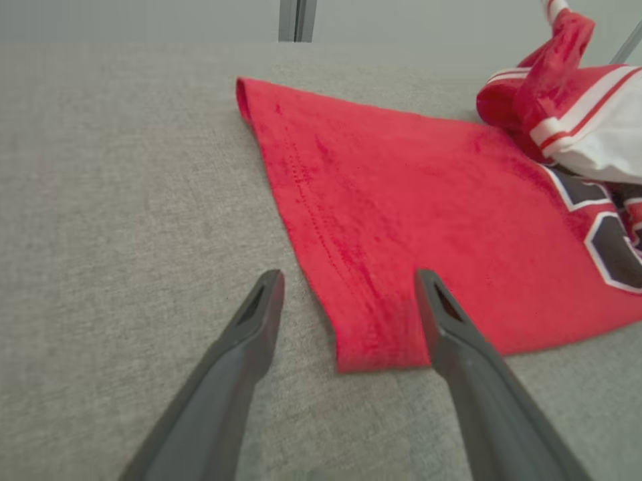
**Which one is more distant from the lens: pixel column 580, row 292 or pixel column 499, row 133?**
Pixel column 499, row 133

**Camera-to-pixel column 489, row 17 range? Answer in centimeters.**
70.1 cm

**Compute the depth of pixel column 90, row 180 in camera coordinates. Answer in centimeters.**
14.8 cm

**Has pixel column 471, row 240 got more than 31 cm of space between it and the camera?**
No

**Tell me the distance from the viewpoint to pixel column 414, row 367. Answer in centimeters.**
11.5 cm

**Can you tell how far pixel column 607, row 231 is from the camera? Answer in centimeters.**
14.4 cm

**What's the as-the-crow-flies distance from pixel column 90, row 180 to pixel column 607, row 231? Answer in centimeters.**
23.9 cm

